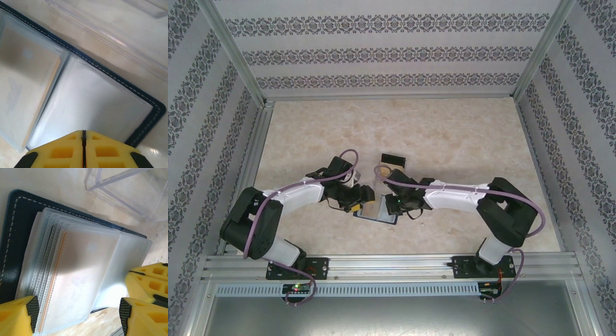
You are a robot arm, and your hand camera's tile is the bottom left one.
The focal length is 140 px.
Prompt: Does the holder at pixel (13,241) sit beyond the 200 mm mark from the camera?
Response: No.

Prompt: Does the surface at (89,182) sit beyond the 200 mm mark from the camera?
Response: No.

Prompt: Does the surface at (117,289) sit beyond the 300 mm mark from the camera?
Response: No.

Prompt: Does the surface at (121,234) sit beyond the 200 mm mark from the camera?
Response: No.

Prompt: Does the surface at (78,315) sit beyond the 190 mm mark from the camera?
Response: No.

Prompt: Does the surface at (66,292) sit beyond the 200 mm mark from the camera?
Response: No.

